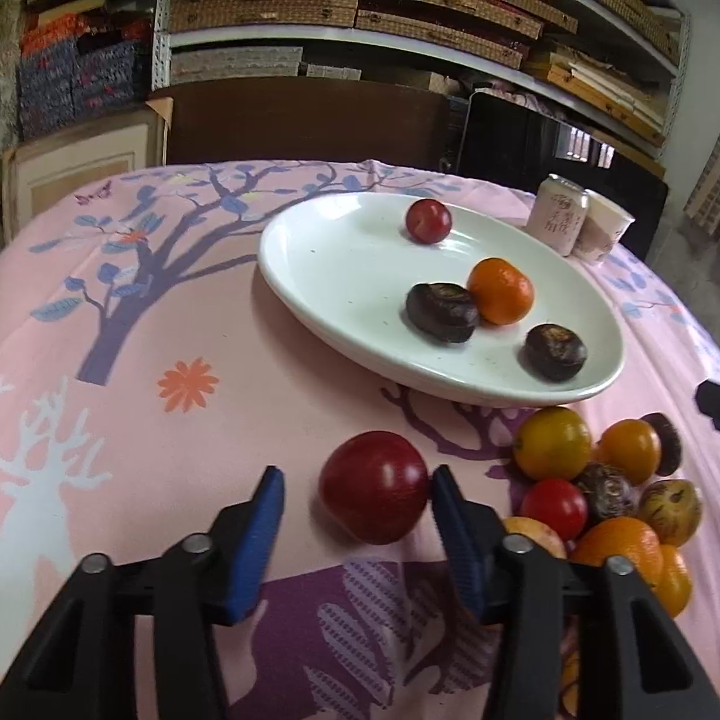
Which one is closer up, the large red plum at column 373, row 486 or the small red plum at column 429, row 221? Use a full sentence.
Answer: Between the large red plum at column 373, row 486 and the small red plum at column 429, row 221, the one that comes first in depth is the large red plum.
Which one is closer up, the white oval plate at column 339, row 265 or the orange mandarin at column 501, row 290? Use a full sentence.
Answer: Between the white oval plate at column 339, row 265 and the orange mandarin at column 501, row 290, the one that comes first in depth is the orange mandarin.
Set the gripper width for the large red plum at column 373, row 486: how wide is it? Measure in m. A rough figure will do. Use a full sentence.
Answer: The large red plum at column 373, row 486 has a width of 0.04 metres.
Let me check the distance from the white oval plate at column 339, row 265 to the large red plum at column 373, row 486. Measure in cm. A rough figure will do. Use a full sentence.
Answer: Measured in 3D, the distance from the white oval plate at column 339, row 265 to the large red plum at column 373, row 486 is 18 centimetres.
